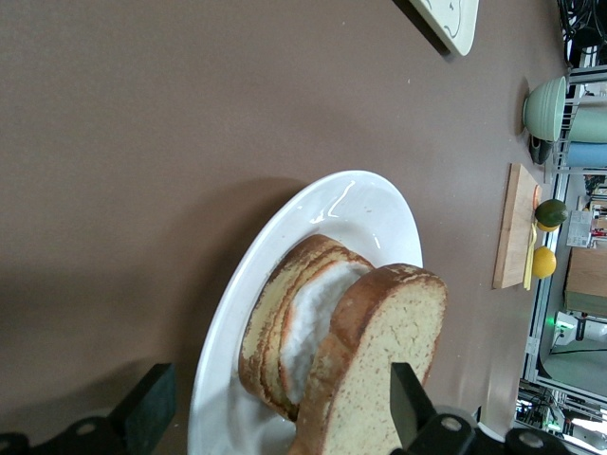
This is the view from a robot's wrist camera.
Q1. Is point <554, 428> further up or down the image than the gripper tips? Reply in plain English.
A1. Point <554, 428> is further down in the image.

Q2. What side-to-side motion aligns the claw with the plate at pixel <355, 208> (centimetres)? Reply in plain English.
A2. The off-center distance of the plate at pixel <355, 208> from the gripper centerline is 4.1 centimetres right.

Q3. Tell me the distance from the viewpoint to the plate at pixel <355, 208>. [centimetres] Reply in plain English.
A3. The camera sees the plate at pixel <355, 208> at a depth of 23.0 centimetres.

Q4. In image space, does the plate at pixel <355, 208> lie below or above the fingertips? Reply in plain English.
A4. The plate at pixel <355, 208> appears above the fingertips in the shot.

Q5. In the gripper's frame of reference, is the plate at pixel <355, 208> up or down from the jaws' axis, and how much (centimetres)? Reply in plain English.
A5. In the gripper's own frame, the plate at pixel <355, 208>'s up/down displacement from the approach line is 7.1 centimetres up.

